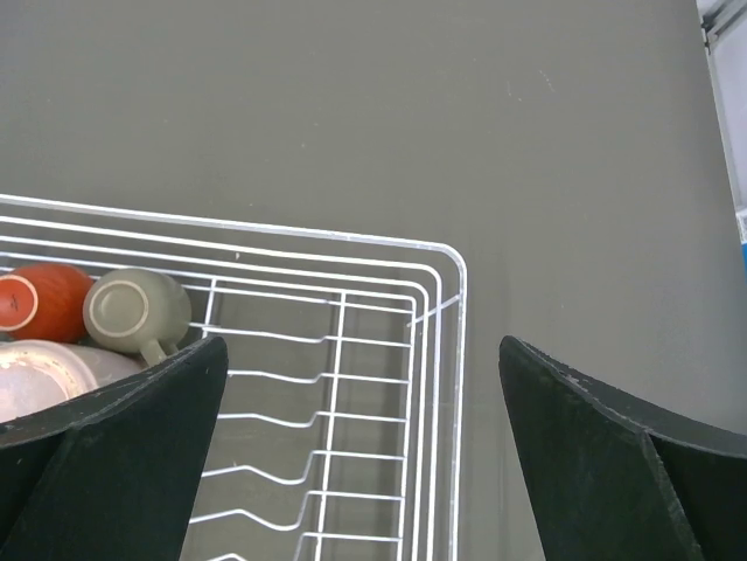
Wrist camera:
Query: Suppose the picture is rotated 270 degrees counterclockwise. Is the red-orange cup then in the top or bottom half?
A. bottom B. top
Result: B. top
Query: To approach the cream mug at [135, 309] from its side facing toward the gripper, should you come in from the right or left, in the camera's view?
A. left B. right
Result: B. right
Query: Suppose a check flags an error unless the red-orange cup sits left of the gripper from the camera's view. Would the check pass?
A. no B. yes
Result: B. yes
